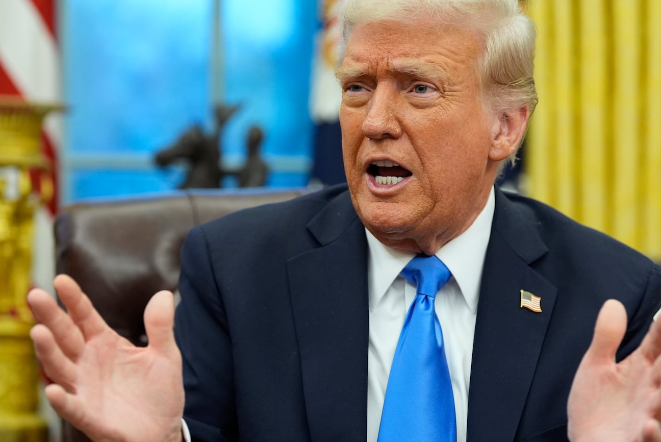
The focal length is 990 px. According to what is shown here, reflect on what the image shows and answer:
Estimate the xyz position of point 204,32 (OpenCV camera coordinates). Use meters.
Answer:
(-0.48, -0.71, 3.76)

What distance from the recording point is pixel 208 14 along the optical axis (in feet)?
12.3

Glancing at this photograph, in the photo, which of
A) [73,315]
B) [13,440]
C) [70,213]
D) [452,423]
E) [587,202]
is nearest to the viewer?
[73,315]

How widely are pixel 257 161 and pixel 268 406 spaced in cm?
164

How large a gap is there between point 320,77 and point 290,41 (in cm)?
37

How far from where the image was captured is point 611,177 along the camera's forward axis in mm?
3424

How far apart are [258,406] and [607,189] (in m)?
2.12

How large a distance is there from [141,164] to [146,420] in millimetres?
2507

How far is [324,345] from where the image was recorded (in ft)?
5.46

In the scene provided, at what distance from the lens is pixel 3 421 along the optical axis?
2642 millimetres

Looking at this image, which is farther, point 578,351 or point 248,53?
point 248,53

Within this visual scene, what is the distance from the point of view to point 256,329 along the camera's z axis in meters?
1.70

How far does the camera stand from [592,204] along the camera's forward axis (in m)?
3.36

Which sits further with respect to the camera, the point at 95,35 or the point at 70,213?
the point at 95,35

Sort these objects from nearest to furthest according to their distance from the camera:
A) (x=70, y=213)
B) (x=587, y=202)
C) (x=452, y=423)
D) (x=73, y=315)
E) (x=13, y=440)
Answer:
(x=73, y=315) < (x=452, y=423) < (x=70, y=213) < (x=13, y=440) < (x=587, y=202)

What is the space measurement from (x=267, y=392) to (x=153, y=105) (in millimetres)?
2301

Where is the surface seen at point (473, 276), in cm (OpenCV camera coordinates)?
(25, 10, 175)

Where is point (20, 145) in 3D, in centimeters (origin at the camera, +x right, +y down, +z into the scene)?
(-87, -21, 280)

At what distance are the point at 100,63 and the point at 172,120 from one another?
333 millimetres

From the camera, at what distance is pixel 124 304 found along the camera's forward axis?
1.94 m

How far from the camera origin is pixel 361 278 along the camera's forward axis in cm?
173

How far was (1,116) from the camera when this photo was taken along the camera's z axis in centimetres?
278

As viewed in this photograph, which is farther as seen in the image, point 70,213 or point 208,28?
point 208,28
